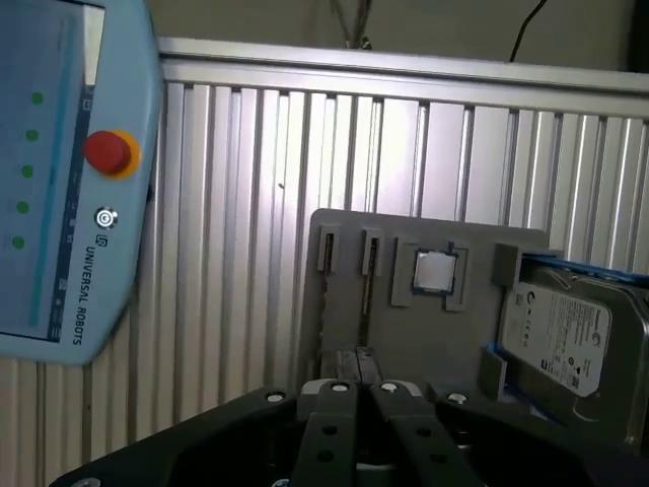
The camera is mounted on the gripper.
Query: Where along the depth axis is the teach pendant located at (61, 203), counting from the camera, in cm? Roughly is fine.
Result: about 31 centimetres
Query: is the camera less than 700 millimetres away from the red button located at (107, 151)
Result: yes
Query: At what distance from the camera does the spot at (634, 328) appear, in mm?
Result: about 211 millimetres
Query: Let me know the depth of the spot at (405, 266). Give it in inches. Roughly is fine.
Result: about 13 inches
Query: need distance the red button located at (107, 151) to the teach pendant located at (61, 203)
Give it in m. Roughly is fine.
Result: about 0.06 metres
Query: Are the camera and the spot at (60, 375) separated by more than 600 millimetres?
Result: no
